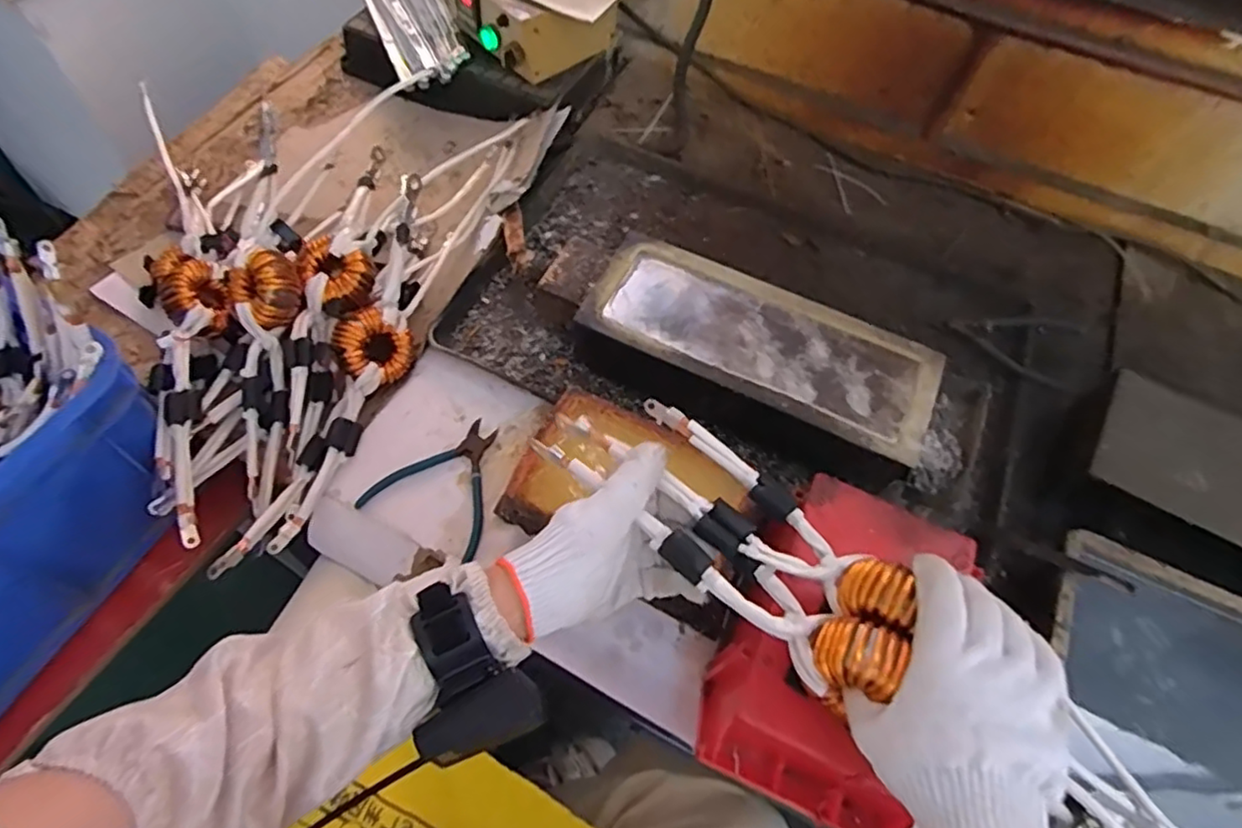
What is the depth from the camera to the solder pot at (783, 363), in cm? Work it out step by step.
Opposite edges: (599, 275), (933, 411)
Real span parallel to the image plane: about 37.0 cm
Apparent span = sqrt((933 - 599)^2 + (411 - 275)^2) = 361 px
Focal length: about 640 px
Distance from the camera = focal length * real span / apparent span = 640 * 37.0 / 361 = 65.6 cm
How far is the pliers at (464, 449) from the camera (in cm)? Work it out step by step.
Opposite edges: (354, 507), (497, 431)
Real span parallel to the image plane: about 15.6 cm
Apparent span = sqrt((497 - 354)^2 + (507 - 431)^2) = 162 px
Distance from the camera = focal length * real span / apparent span = 640 * 15.6 / 162 = 61.6 cm
